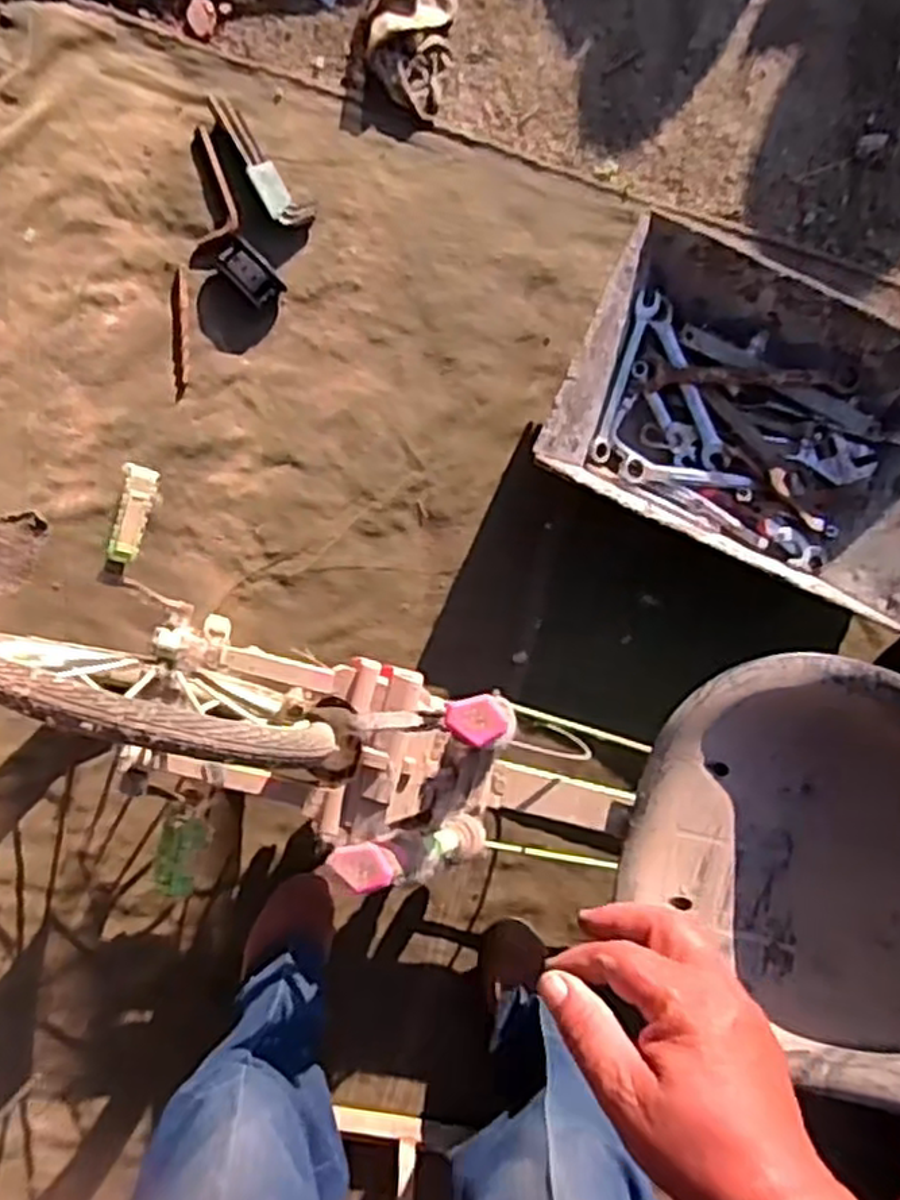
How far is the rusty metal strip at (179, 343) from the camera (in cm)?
103.6
